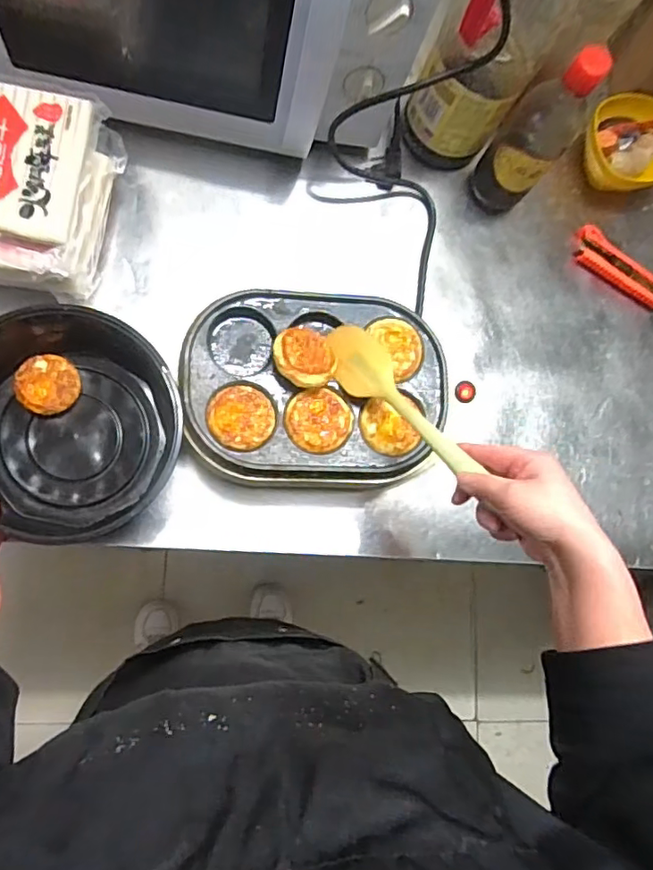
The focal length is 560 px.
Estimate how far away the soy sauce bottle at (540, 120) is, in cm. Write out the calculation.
Opposite edges: (608, 48), (475, 204)
True size ~ 21.8 cm
Size in pixels = sqrt((608 - 475)**2 + (204 - 48)**2) = 205 px
Distance from the camera = focal length * true size / size in pixels = 560 * 21.8 / 205 = 59.6 cm
